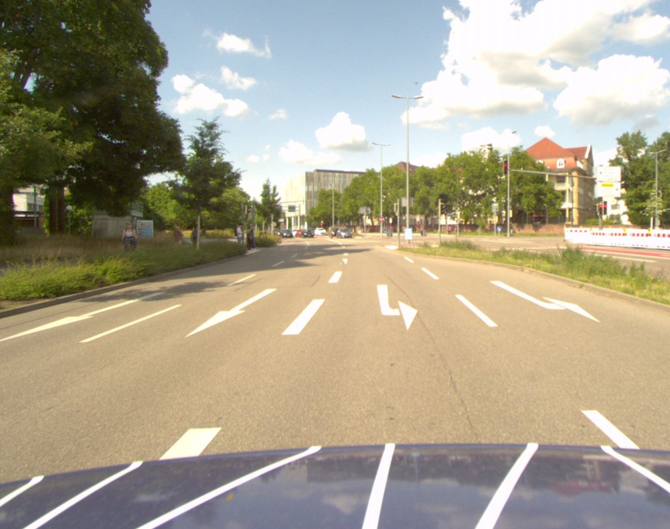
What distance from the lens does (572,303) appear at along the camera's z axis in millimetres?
8166

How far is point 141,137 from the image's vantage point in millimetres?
22724

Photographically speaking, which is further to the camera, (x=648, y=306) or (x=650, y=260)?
(x=650, y=260)

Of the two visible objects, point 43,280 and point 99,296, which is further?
point 99,296

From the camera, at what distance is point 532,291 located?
32.4ft

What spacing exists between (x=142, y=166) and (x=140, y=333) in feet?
66.9

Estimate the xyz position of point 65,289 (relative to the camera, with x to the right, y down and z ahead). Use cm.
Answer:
(-638, 55, 1129)

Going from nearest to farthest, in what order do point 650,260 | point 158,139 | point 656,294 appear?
point 656,294, point 650,260, point 158,139

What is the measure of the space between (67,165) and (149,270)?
15.9ft

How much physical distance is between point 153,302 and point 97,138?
51.4 feet

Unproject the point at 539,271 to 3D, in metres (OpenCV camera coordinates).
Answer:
(6.42, 0.24, 12.36)

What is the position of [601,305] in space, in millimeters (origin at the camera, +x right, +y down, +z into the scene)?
(5418, 825, 7914)

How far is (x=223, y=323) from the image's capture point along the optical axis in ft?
27.1

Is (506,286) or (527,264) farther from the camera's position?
(527,264)

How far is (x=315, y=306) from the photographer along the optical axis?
370 inches

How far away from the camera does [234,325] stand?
805 cm

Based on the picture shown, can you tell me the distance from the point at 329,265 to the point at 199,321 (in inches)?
415

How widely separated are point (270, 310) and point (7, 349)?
4.15m

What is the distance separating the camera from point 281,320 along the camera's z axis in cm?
814

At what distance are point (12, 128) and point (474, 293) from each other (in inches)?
415

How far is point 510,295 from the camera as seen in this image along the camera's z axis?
939 centimetres

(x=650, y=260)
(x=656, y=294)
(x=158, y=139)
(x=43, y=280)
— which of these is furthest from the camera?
(x=158, y=139)

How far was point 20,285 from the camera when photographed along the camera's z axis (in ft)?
36.4
